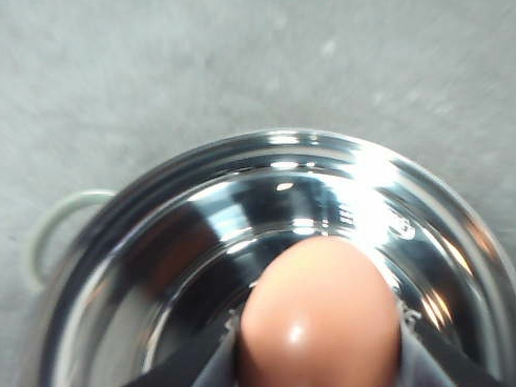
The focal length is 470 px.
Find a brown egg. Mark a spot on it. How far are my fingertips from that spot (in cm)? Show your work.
Where the fingertips would meet: at (327, 345), depth ≈ 12.3 cm
Brown egg: at (318, 344), depth ≈ 10.7 cm
Forward = object depth − fingertip depth = 10.7 − 12.3 = -1.6 cm
Right of the fingertips ≈ -0.2 cm
Down from the fingertips ≈ -0.4 cm
Straight-line distance = √(forward² + right² + down²) = √((-1.6)² + (-0.2)² + (-0.4)²) = 1.7 cm
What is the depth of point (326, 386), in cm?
10.5
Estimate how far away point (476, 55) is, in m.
0.445
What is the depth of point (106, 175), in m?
0.420
